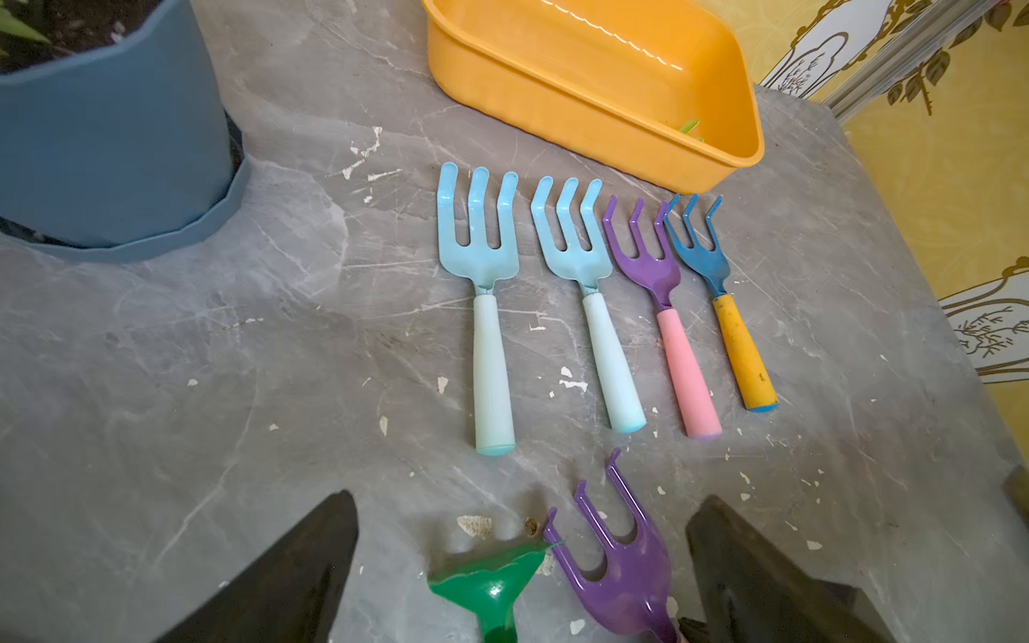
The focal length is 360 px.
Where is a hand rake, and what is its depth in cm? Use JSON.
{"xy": [477, 262], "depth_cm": 28.4}
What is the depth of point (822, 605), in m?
0.06
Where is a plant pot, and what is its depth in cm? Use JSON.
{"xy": [123, 175], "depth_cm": 16.5}
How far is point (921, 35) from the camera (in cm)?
55.4
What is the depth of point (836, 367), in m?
0.38
